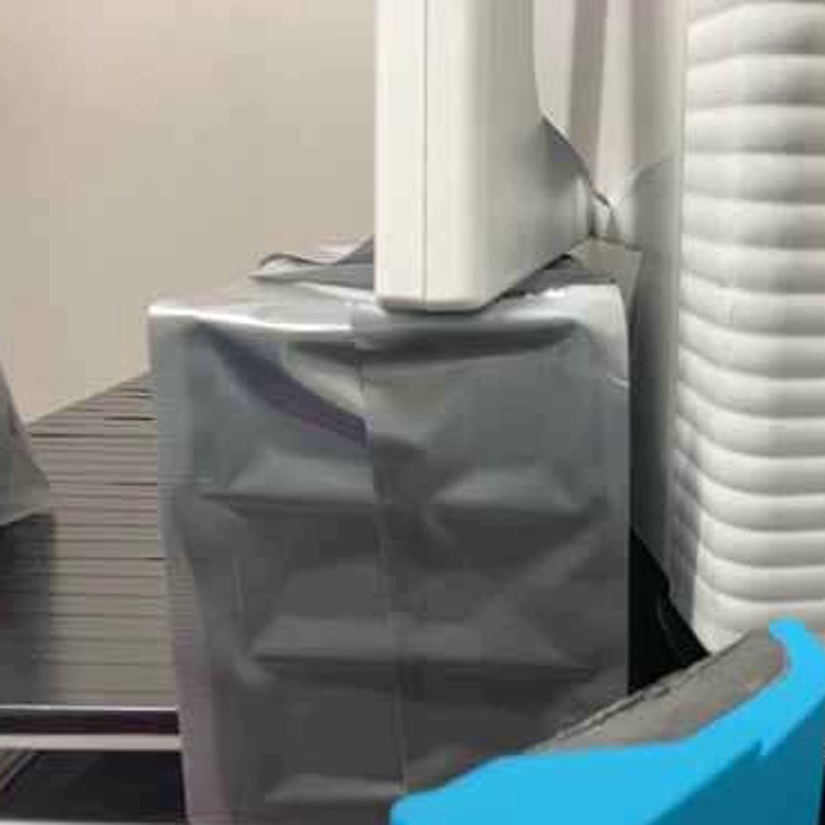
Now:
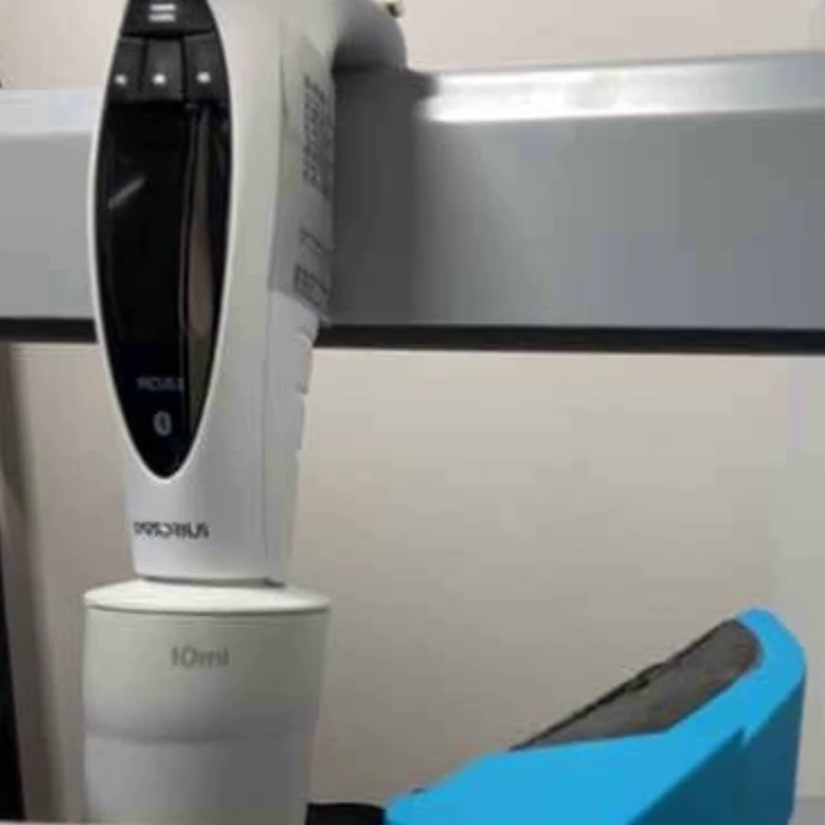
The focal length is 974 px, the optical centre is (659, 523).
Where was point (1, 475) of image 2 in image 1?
out of view
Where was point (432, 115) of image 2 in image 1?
out of view
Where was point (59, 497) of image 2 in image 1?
out of view
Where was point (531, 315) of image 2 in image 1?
out of view
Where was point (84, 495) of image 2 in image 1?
out of view
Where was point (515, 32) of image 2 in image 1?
out of view
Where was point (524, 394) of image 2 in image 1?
out of view
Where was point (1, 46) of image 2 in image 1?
out of view
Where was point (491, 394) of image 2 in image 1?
out of view
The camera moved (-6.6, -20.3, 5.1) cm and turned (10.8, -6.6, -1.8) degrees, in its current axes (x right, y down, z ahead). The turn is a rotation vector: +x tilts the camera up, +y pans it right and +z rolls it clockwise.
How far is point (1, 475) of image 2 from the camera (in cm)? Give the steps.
Match in image 1: out of view, so can't triangulate
Depth: about 98.5 cm
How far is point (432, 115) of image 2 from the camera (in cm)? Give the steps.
Match in image 1: out of view, so can't triangulate
Depth: about 17.9 cm
